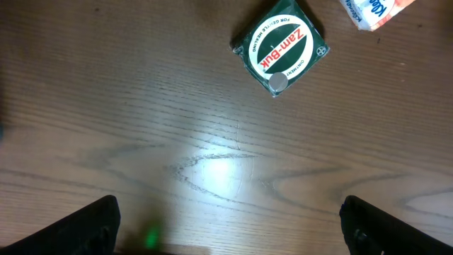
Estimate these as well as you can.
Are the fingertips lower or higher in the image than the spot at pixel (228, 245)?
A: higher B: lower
A
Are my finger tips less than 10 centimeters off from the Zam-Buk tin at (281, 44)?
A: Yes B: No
B
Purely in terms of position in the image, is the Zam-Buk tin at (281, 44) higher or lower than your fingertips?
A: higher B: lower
A
